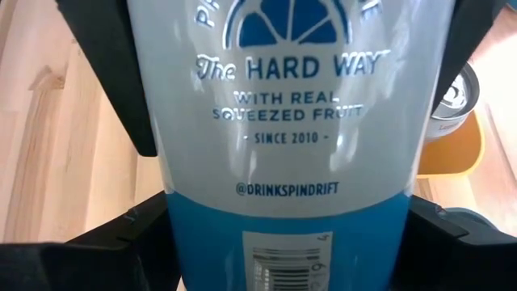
Left or right: where is the silver can at <458, 103> relative to the jaws?
A: left B: right
Answer: B: right
The gripper tips — how far from the white-and-blue soda can at <289, 82>?
A: 11.0 centimetres B: 7.1 centimetres
Answer: B: 7.1 centimetres
would 18 centimetres of forward travel leave the gripper short of the silver can at <458, 103>
A: Yes B: No
Answer: B: No
In this camera frame, is the silver can at <458, 103> above or below where the gripper is pointing, i.e. should it move up or down?
A: down B: up
Answer: B: up
